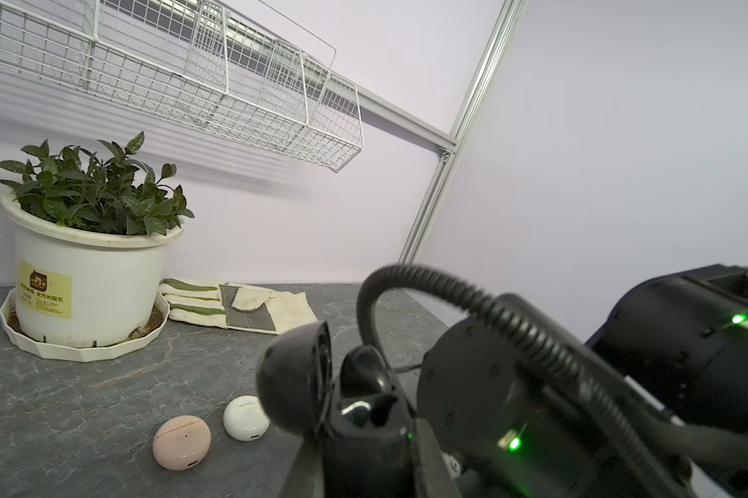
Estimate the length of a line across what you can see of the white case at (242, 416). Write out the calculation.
Real size ≈ 4.7 cm
Edges: (233, 399), (255, 439)
Apparent size = √((255 − 233)² + (439 − 399)²) = 46 px
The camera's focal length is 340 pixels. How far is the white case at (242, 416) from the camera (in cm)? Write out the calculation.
Depth = focal length × real size ÷ apparent size = 340 × 4.7 ÷ 46 = 34.7 cm
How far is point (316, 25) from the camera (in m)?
0.556
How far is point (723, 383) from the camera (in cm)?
13.0
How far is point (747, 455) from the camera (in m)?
0.116
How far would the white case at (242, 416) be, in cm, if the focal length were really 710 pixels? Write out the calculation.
Depth = focal length × real size ÷ apparent size = 710 × 4.7 ÷ 46 = 72.5 cm
